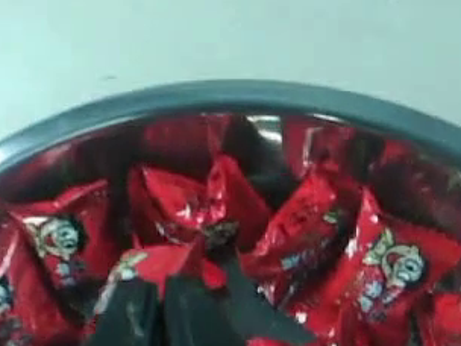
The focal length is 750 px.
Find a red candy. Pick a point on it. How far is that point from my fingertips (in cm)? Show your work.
Where the fingertips would meet: pixel (163, 331), depth ~ 12.0 cm
Red candy: pixel (68, 228), depth ~ 19.6 cm
Forward = object depth - fingertip depth = 19.6 - 12.0 = 7.6 cm
Right of the fingertips ~ -2.5 cm
Down from the fingertips ~ -0.7 cm
Distance = sqrt(forward**2 + right**2 + down**2) = sqrt(7.6**2 + (-2.5)**2 + (-0.7)**2) = 8.0 cm
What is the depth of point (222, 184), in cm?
19.6
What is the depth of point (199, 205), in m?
0.197
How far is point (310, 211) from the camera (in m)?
0.191
